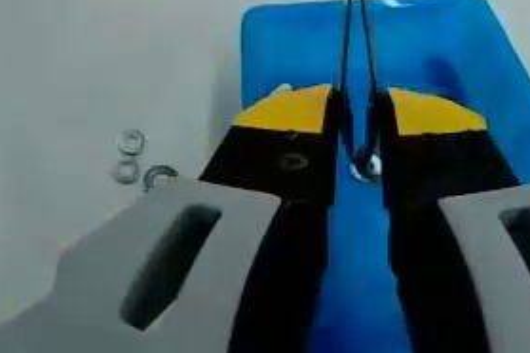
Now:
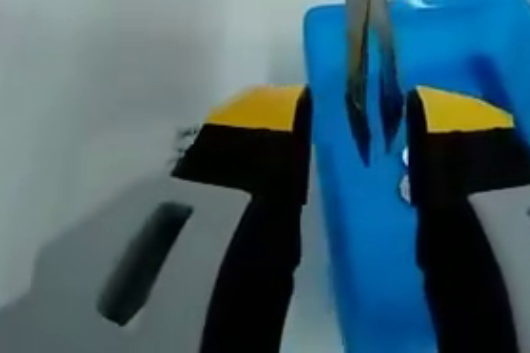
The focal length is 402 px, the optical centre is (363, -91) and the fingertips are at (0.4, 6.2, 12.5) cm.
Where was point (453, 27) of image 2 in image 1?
[406, 28]
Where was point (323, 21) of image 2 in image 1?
[267, 21]
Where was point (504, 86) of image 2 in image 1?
[463, 88]
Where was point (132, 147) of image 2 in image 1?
[83, 148]
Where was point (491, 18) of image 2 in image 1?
[446, 18]
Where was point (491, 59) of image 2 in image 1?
[447, 61]
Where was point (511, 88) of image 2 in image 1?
[469, 90]
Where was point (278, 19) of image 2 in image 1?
[225, 19]
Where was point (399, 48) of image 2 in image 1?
[351, 49]
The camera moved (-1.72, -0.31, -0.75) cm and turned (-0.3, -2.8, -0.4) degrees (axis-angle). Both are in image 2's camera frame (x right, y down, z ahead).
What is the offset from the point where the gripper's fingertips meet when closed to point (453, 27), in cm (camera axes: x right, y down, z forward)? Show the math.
In image 1: (406, 28)
Lens distortion: too large to triangulate
Depth by eye ≈ 21.0 cm
Right of the camera ≈ 4.9 cm
Down from the camera ≈ 6.5 cm
Offset = (right, down, depth) - fingertips = (4.9, 6.5, 21.0) - (0.4, 6.2, 12.5) = (4.5, 0.3, 8.5) cm
Would the fingertips close on that exact spot? no
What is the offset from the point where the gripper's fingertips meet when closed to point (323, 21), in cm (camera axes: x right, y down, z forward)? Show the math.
In image 1: (267, 21)
Lens distortion: too large to triangulate
Depth by eye ≈ 18.5 cm
Right of the camera ≈ -1.9 cm
Down from the camera ≈ 5.4 cm
Offset = (right, down, depth) - fingertips = (-1.9, 5.4, 18.5) - (0.4, 6.2, 12.5) = (-2.3, -0.8, 6.0) cm
Would the fingertips close on that exact spot? no
